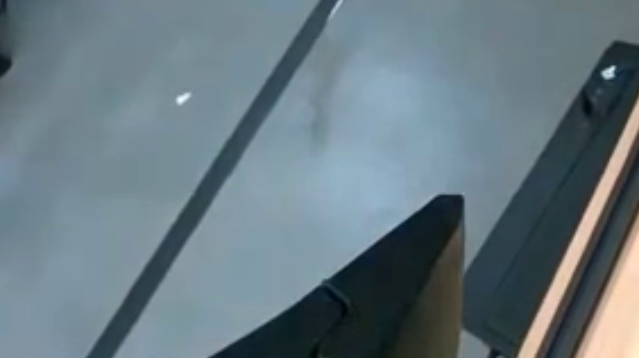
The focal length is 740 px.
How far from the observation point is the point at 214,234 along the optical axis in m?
1.913

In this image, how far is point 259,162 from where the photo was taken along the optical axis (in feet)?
6.382

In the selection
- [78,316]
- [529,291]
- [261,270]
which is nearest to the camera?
[529,291]

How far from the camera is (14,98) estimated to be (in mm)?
2560

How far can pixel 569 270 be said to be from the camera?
0.501m

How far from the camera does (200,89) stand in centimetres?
217.3

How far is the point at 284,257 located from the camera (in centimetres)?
177.6

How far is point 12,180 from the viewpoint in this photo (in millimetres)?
2373

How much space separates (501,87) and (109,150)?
3.746ft

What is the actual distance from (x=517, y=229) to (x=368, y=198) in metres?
0.774

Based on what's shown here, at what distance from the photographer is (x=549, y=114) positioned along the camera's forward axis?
5.188 ft

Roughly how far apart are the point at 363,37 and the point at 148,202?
706 millimetres

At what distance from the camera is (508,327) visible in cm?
90.6

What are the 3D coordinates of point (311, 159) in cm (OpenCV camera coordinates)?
(-1.2, -5.0, 186.6)

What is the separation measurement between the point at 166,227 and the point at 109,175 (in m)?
0.296

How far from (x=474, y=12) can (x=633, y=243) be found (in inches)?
55.60

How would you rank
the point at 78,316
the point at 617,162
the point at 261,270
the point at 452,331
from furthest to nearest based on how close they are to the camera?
the point at 78,316, the point at 261,270, the point at 617,162, the point at 452,331

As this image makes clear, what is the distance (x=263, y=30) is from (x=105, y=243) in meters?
0.700

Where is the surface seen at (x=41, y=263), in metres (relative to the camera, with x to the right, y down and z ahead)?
(-0.700, 0.212, 2.153)

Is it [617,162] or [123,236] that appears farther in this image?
[123,236]

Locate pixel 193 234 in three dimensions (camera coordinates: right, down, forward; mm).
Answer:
(-294, 131, 1945)

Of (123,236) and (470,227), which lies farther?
(123,236)

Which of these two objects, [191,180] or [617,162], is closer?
[617,162]
